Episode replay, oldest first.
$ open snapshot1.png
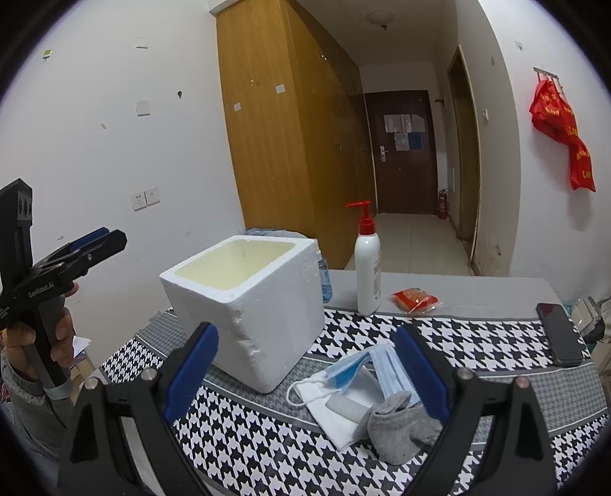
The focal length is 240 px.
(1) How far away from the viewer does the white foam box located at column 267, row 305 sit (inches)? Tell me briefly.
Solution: Roughly 10.1 inches.
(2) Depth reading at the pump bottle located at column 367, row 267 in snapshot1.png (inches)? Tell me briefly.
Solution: 14.5 inches or so.
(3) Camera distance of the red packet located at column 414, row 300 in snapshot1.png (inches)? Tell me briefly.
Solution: I'd estimate 15.1 inches.
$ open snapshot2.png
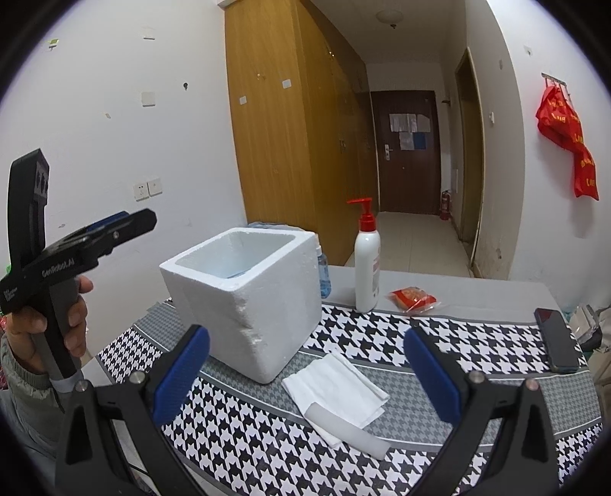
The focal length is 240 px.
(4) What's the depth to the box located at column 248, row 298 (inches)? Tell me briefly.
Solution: It's roughly 9.2 inches from the lens.
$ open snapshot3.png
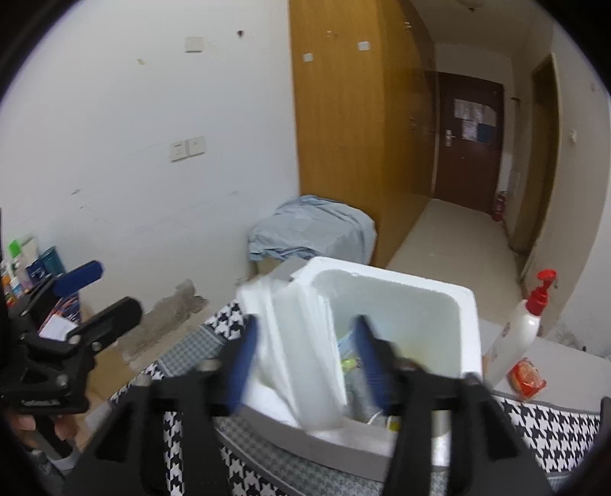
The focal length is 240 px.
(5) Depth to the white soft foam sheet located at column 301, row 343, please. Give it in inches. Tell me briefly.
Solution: It's roughly 4.7 inches from the lens.
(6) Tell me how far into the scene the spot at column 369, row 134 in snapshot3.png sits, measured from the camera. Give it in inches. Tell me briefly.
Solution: Roughly 42.8 inches.
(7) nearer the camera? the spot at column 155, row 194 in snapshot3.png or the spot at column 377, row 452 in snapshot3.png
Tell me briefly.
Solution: The spot at column 377, row 452 in snapshot3.png is the nearer one.
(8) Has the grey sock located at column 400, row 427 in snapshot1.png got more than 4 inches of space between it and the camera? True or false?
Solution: true
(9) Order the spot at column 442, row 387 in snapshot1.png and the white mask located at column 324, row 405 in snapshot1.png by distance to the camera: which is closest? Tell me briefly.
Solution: Should be the spot at column 442, row 387 in snapshot1.png.
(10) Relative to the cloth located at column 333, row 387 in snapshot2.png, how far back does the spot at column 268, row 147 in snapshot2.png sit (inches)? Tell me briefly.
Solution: 45.6 inches behind.
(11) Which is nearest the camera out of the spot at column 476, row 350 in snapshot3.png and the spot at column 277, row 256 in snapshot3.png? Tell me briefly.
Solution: The spot at column 476, row 350 in snapshot3.png is closest.
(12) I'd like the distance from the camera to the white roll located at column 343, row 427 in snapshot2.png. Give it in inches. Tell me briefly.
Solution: It's roughly 8.2 inches from the lens.
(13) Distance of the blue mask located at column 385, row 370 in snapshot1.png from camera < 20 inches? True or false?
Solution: true
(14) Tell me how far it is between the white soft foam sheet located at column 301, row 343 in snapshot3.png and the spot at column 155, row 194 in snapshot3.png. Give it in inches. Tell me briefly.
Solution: It comes to 38.5 inches.
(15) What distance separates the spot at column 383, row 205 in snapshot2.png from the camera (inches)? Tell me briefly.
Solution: I'd estimate 145.7 inches.
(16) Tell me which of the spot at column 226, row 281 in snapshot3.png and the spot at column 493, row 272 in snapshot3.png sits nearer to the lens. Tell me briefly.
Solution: The nearer one is the spot at column 226, row 281 in snapshot3.png.
